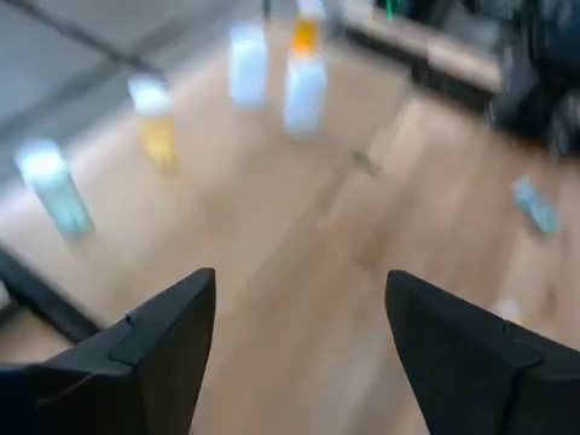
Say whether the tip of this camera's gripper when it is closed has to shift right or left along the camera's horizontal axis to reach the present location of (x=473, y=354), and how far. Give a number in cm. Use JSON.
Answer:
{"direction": "right", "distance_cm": 2.7}

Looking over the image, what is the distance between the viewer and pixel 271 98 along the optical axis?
392 mm

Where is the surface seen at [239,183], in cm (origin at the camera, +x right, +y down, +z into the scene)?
(-4.2, -2.8, 32.3)

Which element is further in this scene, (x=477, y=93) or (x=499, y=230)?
(x=477, y=93)

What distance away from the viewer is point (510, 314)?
448 mm

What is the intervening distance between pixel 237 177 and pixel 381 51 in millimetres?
520

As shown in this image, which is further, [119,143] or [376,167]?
[376,167]

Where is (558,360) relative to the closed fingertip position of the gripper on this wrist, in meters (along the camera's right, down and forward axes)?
(0.036, 0.002, -0.048)

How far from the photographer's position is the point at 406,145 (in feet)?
1.953

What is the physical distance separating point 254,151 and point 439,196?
1.009 feet

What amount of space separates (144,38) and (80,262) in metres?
2.231

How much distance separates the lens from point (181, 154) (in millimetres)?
334

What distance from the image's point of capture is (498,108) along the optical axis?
635mm

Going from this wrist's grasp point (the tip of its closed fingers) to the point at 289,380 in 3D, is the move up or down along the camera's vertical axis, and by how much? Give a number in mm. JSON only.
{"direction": "down", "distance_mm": 138}

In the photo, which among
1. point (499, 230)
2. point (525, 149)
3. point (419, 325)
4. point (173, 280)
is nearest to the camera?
point (419, 325)

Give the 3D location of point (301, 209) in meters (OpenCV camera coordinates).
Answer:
(0.009, -0.006, 0.314)

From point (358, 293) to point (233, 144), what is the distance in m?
0.217

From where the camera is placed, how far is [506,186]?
0.568 meters

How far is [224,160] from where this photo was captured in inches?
13.23

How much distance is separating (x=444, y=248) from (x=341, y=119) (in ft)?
0.727

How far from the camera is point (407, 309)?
93mm

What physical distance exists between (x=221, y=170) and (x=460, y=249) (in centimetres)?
32.6

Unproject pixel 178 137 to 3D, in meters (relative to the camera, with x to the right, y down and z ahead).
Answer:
(-0.100, -0.072, 0.345)

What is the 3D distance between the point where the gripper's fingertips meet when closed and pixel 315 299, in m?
0.330

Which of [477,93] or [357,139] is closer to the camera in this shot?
[357,139]

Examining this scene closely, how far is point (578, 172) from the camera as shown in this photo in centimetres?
60.2

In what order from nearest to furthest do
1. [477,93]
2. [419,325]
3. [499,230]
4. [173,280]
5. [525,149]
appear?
[419,325], [173,280], [499,230], [525,149], [477,93]
